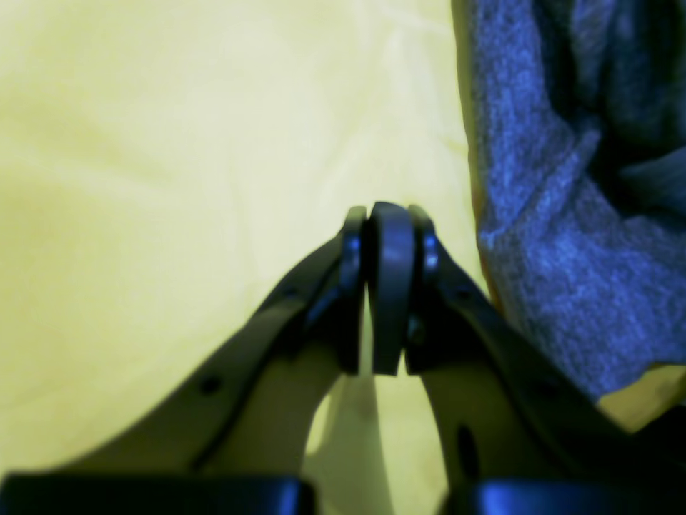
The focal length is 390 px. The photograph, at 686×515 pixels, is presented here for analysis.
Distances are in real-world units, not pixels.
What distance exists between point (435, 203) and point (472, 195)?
17 millimetres

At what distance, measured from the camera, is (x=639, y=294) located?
148mm

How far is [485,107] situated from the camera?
14.2cm

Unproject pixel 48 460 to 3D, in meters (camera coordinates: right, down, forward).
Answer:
(-0.083, 0.058, 0.119)

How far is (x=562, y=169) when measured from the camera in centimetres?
14.7

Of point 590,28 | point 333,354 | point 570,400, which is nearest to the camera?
point 570,400

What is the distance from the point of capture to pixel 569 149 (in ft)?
0.494

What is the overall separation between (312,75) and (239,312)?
0.086 m

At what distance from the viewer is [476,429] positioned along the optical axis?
0.070 metres

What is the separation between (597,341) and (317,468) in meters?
0.113

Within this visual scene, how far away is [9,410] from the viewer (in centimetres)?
11.9

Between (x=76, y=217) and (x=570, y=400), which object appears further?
(x=76, y=217)

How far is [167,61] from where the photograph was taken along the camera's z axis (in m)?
0.133

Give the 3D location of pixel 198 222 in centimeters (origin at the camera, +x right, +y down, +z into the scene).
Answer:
(-4.6, -1.1, 13.1)

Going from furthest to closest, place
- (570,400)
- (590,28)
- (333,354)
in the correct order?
(590,28) > (333,354) > (570,400)

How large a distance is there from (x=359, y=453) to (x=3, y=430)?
103mm

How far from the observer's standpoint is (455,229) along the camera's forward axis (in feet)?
0.484

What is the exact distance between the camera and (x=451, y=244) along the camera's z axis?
0.147m

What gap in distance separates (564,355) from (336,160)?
11.0 cm

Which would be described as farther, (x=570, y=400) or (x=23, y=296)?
(x=23, y=296)

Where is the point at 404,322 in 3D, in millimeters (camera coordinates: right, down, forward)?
(15, 16, 94)

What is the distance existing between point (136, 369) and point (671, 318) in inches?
7.99

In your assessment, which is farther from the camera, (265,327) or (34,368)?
(34,368)
